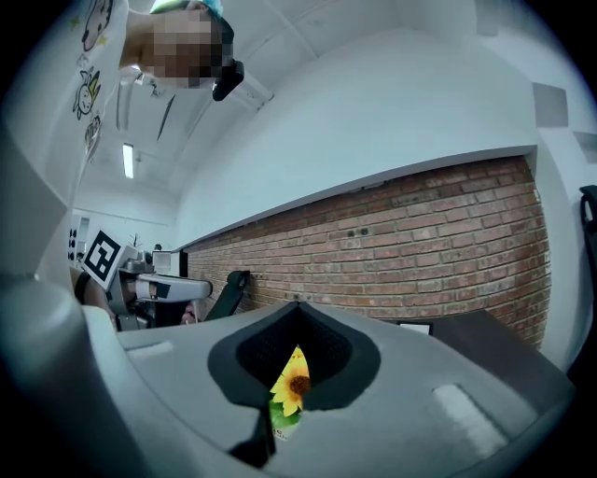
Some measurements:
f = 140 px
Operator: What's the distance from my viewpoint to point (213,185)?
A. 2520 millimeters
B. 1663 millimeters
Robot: B. 1663 millimeters
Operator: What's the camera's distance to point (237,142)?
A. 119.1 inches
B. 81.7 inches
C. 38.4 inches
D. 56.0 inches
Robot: D. 56.0 inches
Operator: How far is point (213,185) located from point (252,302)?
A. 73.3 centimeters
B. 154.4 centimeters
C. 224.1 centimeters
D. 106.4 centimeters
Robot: B. 154.4 centimeters
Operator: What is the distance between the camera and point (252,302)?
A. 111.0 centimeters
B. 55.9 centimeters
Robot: A. 111.0 centimeters
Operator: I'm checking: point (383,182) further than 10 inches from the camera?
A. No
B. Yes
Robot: B. Yes
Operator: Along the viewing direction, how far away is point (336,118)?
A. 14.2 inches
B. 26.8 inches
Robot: B. 26.8 inches
